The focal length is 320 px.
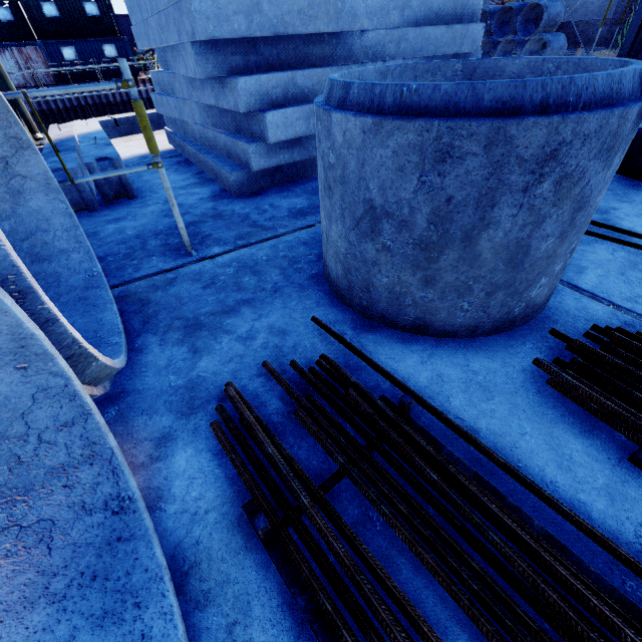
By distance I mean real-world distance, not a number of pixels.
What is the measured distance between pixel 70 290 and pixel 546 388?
291 cm

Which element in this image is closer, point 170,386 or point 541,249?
point 541,249

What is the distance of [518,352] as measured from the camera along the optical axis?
6.09 feet

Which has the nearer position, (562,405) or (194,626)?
(194,626)

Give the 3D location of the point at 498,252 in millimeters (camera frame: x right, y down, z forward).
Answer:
(872, -338, 1581)

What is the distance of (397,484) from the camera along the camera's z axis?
1244 millimetres

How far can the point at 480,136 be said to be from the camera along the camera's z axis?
49.9 inches

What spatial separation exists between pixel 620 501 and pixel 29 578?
6.73 feet

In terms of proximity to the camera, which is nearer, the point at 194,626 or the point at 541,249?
the point at 194,626

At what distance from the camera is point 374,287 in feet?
6.40

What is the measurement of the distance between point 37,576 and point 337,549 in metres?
0.90

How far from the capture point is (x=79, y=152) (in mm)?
4695

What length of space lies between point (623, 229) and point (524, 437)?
2.56m

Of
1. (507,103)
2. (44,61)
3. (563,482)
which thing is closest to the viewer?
(507,103)

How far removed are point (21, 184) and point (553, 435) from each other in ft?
10.5

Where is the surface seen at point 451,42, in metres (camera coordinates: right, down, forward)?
(1.78, -3.79, 4.37)

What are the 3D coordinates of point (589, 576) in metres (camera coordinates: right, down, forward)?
(0.86, 0.82, 1.03)

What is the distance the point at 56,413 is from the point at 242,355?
1041 millimetres

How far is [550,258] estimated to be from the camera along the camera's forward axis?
5.54 ft

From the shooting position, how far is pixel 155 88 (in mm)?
5918

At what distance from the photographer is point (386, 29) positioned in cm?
392

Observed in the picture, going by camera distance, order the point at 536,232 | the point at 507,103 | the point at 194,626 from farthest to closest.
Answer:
the point at 536,232
the point at 507,103
the point at 194,626

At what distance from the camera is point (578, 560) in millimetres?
1060
